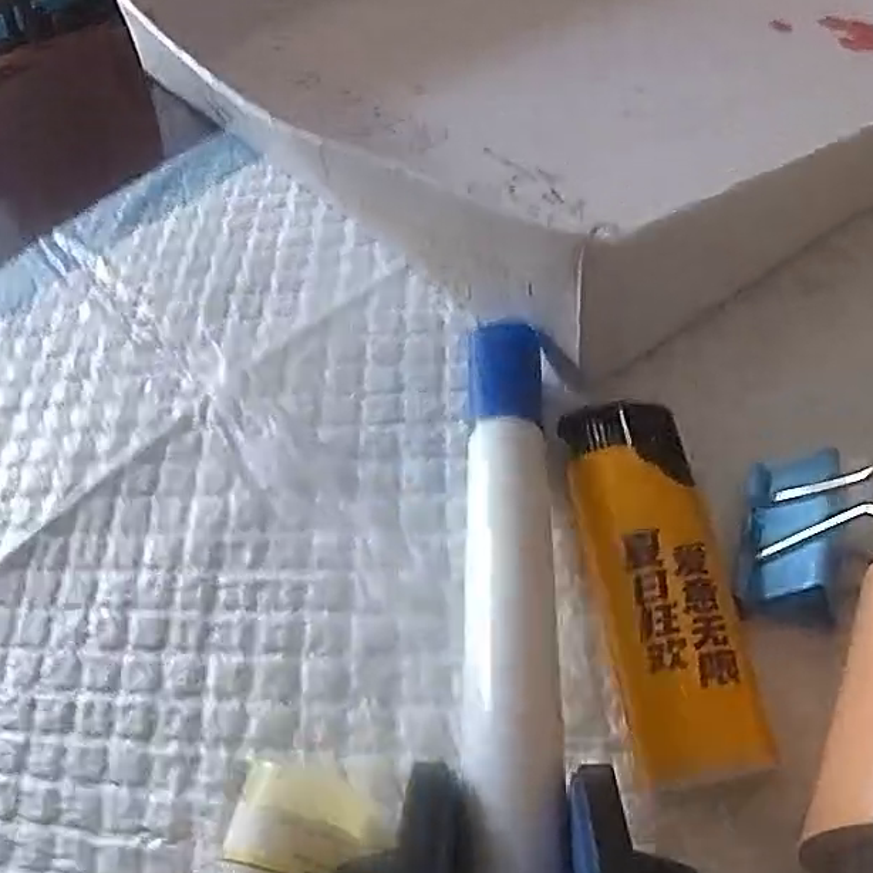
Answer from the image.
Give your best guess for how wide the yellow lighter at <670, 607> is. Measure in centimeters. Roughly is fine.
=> 2 centimeters
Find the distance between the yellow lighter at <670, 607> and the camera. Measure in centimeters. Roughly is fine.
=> 14 centimeters
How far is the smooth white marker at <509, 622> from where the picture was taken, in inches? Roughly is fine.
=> 5 inches
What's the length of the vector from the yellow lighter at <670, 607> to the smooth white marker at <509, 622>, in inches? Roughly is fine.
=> 1 inch
